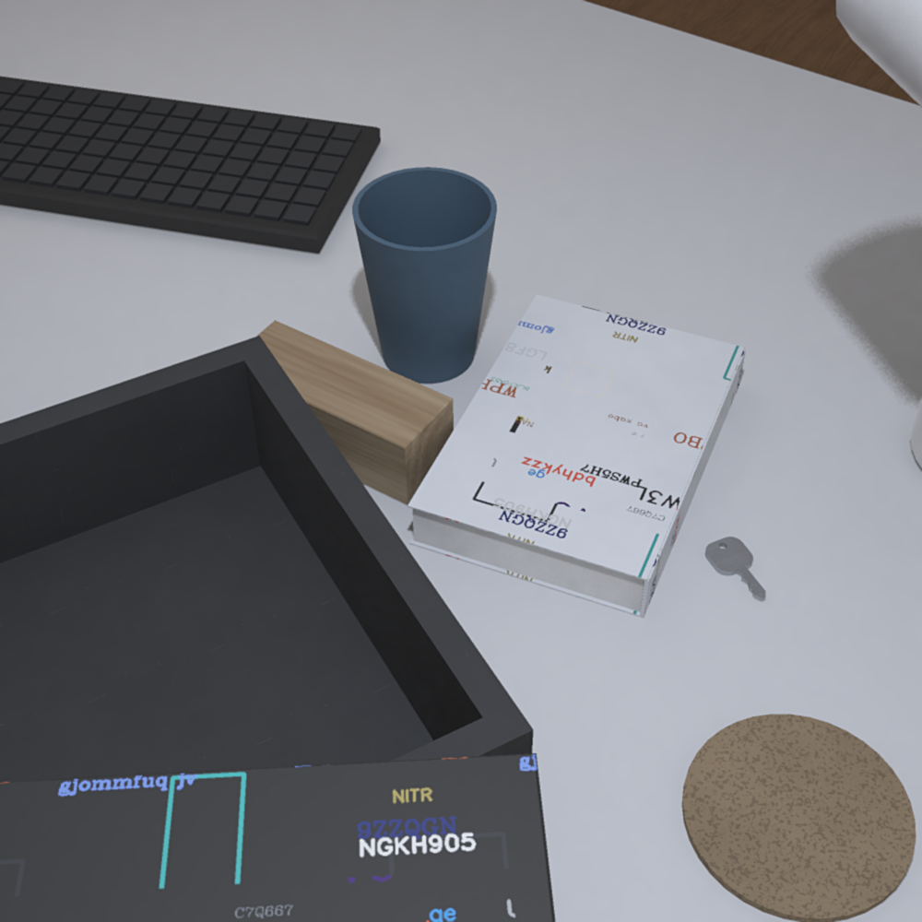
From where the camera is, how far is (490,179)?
894 mm

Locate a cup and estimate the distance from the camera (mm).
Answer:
(426,280), 691 mm

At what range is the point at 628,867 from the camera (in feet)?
1.80

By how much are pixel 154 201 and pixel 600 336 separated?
0.31 m

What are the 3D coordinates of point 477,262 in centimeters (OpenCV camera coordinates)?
(0.8, -10.2, 69.8)

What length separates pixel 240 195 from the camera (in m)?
0.85

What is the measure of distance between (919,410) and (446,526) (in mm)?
254

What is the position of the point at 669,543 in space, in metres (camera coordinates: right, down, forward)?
(0.100, 0.040, 0.652)

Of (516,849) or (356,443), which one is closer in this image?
(516,849)

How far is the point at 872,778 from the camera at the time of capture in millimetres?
571

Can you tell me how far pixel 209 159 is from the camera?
880 mm

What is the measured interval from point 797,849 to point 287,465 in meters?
0.29

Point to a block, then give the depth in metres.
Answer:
(367,410), 0.677 metres

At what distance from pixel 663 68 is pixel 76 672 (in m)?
0.63

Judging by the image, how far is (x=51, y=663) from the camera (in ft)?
2.02

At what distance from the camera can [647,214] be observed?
86.5cm

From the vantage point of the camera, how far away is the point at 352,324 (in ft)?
2.59

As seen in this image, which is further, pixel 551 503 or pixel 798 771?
pixel 551 503

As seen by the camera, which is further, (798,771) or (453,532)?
(453,532)
